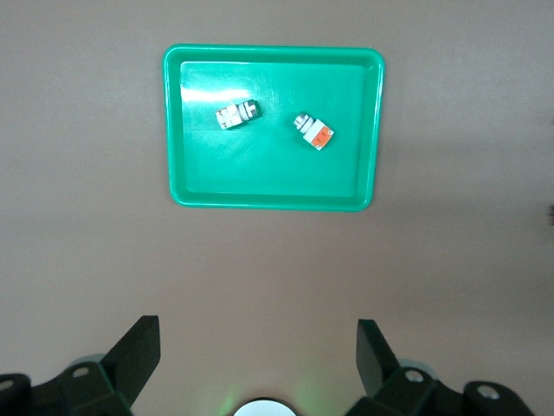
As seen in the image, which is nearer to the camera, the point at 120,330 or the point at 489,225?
the point at 489,225

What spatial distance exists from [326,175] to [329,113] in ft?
0.330

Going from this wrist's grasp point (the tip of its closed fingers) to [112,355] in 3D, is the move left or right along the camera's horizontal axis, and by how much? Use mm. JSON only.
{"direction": "left", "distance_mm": 49}

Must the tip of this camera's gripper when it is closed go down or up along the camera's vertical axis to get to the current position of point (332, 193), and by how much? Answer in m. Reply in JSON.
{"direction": "up", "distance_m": 0.093}

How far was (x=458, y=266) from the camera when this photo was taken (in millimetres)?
613

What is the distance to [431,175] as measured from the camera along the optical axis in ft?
1.863

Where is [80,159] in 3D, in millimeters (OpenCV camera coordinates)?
(-339, -90, 568)

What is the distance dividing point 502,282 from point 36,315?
35.30 inches

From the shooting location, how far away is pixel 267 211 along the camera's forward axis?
589 mm

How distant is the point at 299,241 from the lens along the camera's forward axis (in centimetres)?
60.4

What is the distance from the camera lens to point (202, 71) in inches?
20.79

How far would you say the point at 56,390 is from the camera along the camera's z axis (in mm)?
100

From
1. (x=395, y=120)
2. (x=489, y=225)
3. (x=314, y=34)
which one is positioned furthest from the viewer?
(x=489, y=225)

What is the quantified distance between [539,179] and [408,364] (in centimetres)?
42.0

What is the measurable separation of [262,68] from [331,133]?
0.150 m

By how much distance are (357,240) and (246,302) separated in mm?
241

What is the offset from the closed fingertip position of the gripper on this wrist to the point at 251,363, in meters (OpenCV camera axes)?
(-0.047, 0.245, 0.513)

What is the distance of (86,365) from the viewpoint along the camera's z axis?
110 millimetres

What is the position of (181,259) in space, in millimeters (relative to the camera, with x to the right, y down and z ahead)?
(-181, 88, 617)

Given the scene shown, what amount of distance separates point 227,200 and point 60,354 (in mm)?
484

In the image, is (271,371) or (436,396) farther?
(271,371)

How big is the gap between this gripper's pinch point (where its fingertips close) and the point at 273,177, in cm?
42.7

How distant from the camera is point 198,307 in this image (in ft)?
2.110

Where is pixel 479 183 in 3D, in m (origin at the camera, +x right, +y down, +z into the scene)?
(0.341, -0.049, 0.570)

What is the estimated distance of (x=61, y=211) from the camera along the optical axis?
1.950 ft

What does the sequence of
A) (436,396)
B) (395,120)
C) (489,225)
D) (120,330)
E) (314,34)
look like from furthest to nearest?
1. (120,330)
2. (489,225)
3. (395,120)
4. (314,34)
5. (436,396)

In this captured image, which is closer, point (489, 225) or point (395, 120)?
point (395, 120)
